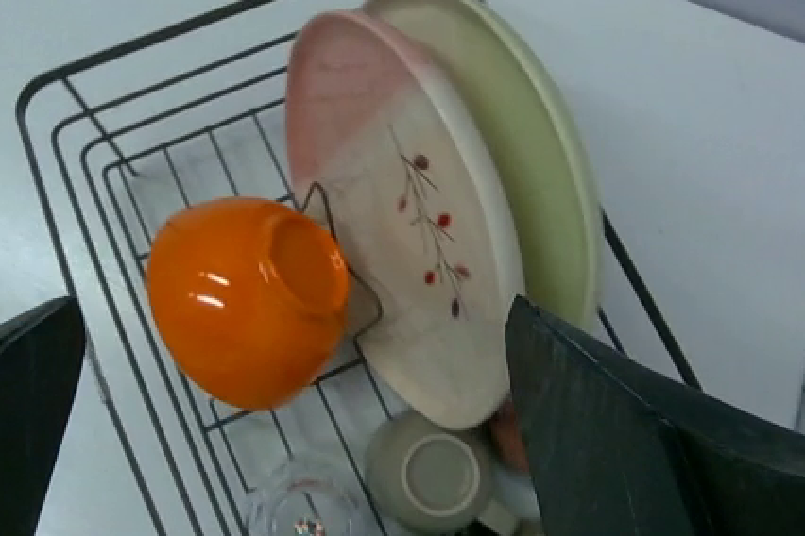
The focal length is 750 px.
the orange bowl at (x=246, y=276) width, estimated (inches)	3.8
depth to the pink-cream plate at (x=380, y=127) (inches)	13.3
